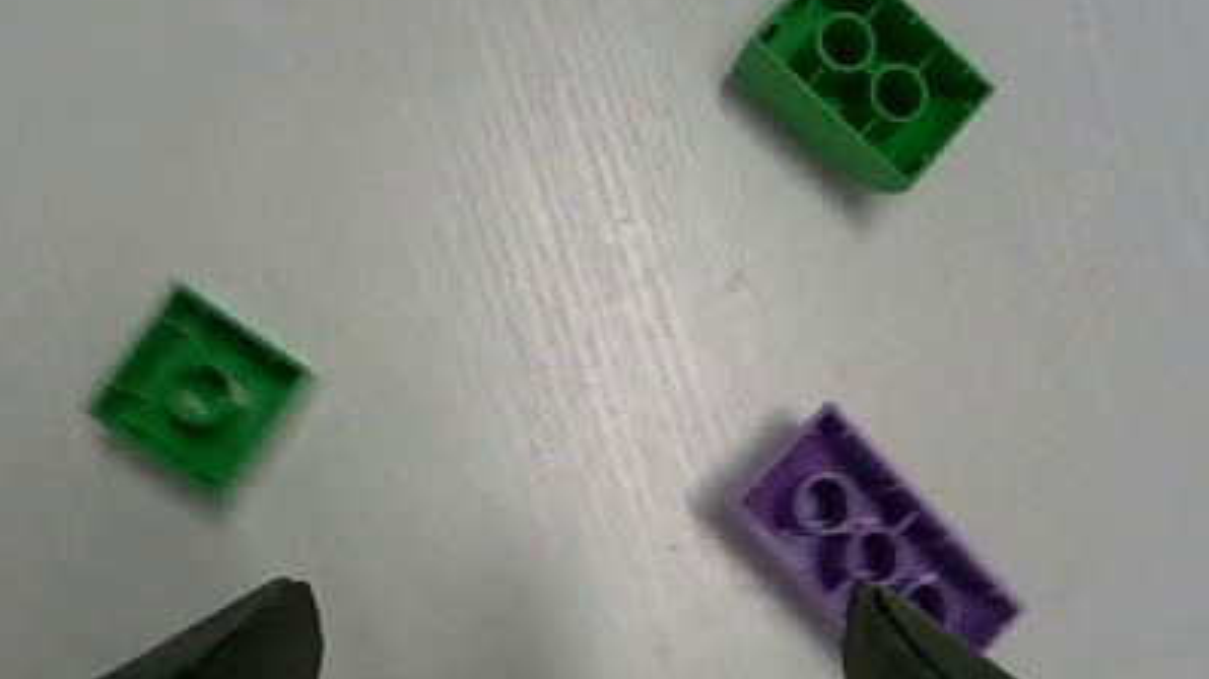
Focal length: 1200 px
Mirror this picture across its vertical midline: is the small green lego at (196, 394) now right or left of centre?
Answer:
right
If the robot pushed the purple brick at (826, 510) sideways toward the small green lego at (196, 394), would it push to the left or right, as seen by the camera?
Answer:
left
